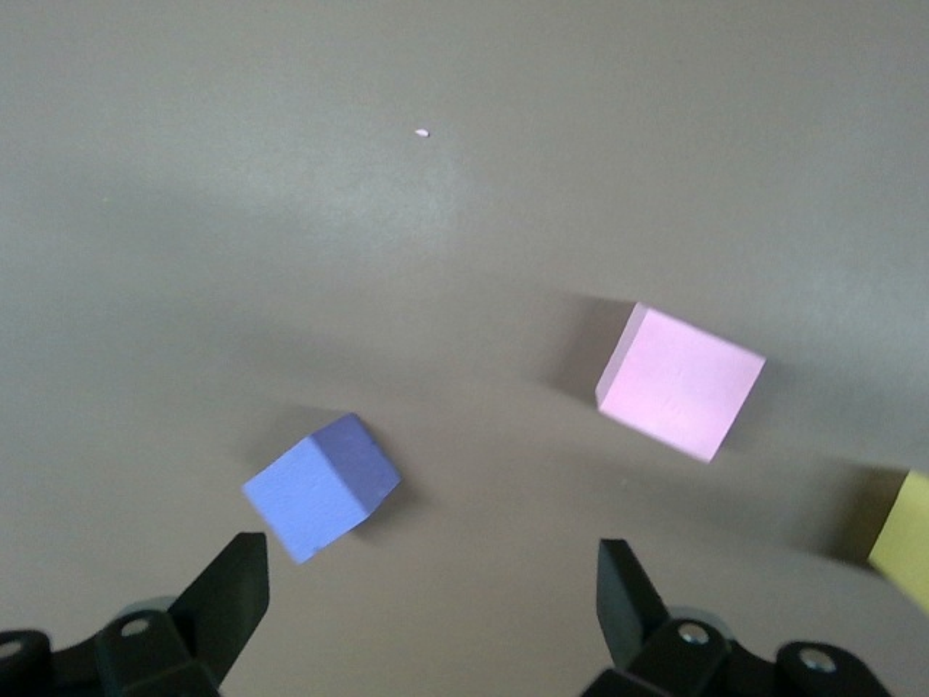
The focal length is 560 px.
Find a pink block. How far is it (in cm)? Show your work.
Pixel: (675, 384)
Endpoints: (651, 436), (701, 330)
Size in the image = sqrt((701 - 651)**2 + (436 - 330)**2) = 117 px
Real size ~ 6.0 cm
Depth = focal length * real size / size in the image = 560 * 6.0 / 117 = 28.7 cm
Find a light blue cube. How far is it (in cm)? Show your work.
Pixel: (337, 475)
Endpoints: (270, 526), (378, 445)
Size in the image = sqrt((378 - 270)**2 + (526 - 445)**2) = 135 px
Real size ~ 8.3 cm
Depth = focal length * real size / size in the image = 560 * 8.3 / 135 = 34.4 cm
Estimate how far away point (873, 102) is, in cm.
30.5
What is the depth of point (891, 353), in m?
0.32
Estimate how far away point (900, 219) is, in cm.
31.1
